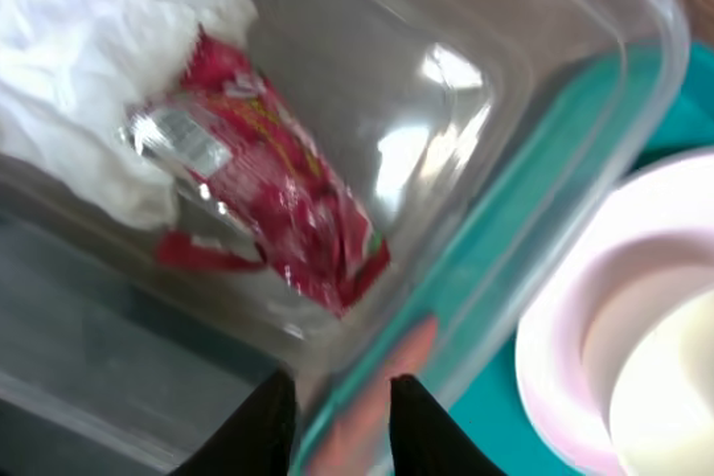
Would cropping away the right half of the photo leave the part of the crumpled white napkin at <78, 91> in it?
yes
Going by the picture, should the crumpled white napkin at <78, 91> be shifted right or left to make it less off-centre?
right
